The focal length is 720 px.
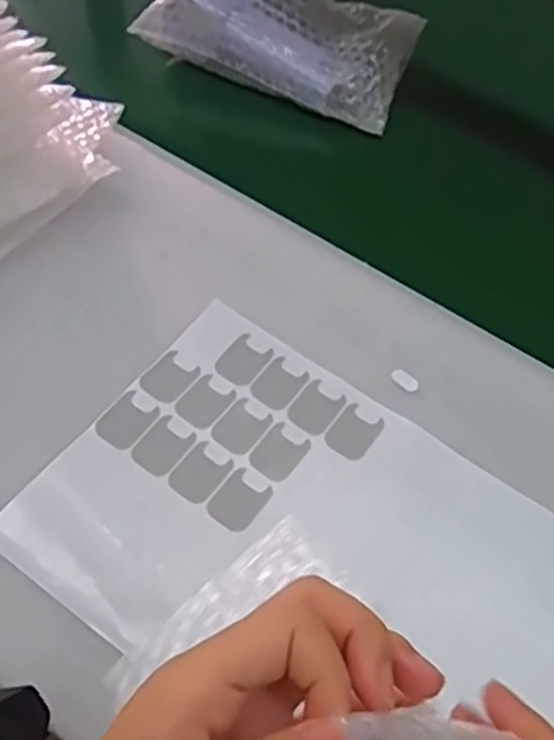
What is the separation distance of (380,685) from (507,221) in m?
0.469

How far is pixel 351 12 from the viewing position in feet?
1.923

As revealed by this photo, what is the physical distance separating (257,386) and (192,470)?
66mm

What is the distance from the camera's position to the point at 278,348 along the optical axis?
0.440 metres

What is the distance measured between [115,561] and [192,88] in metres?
0.428

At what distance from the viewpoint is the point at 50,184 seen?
443 mm

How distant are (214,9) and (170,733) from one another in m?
0.531

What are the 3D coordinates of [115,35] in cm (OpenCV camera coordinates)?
(-23.6, -48.6, 108.0)

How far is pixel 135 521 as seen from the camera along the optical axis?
0.376 metres

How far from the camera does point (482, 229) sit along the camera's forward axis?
1.920ft

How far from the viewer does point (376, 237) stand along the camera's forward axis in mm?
596

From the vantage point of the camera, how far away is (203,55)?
1.926 ft

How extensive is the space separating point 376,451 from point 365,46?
0.328m

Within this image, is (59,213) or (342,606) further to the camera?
(59,213)

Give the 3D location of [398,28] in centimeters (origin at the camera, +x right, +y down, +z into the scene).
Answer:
(9.2, -25.8, 56.1)

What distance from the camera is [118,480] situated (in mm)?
387

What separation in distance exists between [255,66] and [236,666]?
48.7cm

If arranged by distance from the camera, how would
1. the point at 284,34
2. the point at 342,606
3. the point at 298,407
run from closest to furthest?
the point at 342,606
the point at 298,407
the point at 284,34

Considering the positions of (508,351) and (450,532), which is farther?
(508,351)

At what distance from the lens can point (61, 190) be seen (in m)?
0.450

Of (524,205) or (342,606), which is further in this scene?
(524,205)

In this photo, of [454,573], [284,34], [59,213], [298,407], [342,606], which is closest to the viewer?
[342,606]

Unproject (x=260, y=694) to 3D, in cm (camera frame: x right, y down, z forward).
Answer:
(-0.5, 9.0, 19.7)
